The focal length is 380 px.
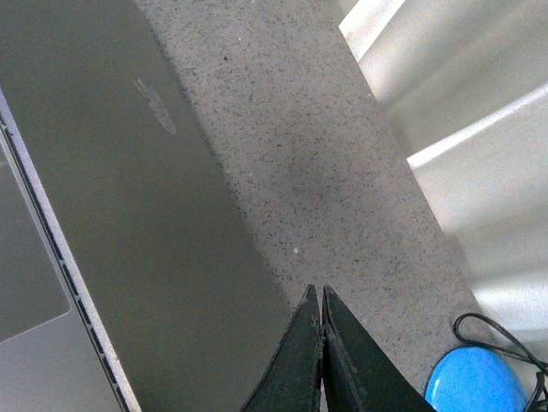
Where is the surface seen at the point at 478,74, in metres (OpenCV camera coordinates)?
(0.203, -0.131, 0.368)

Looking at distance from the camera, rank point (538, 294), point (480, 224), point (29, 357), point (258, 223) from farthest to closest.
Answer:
point (480, 224) → point (538, 294) → point (258, 223) → point (29, 357)

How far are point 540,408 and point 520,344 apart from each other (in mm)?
53

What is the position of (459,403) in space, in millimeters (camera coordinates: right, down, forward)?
(158, 167, 310)

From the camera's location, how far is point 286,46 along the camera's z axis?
381 millimetres

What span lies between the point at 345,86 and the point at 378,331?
25.0 cm

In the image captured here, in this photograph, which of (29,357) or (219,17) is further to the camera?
(219,17)

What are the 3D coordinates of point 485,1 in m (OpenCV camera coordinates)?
(0.180, -0.174, 0.317)

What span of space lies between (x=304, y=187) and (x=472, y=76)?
21.0cm

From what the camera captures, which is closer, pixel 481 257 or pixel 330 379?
pixel 330 379

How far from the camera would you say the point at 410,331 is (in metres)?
0.334

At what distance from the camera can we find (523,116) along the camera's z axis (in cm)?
29.6

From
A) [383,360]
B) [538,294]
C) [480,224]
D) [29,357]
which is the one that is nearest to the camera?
[383,360]

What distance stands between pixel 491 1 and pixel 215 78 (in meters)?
0.245

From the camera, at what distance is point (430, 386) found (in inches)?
12.57

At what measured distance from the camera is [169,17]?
1.080ft

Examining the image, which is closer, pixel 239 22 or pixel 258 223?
pixel 258 223

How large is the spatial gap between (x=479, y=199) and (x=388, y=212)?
0.286ft

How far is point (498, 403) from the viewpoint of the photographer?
1.041 feet

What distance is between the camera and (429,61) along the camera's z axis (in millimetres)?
380

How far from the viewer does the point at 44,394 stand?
0.640 feet

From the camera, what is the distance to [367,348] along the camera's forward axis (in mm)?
74

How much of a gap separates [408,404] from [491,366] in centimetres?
35.0
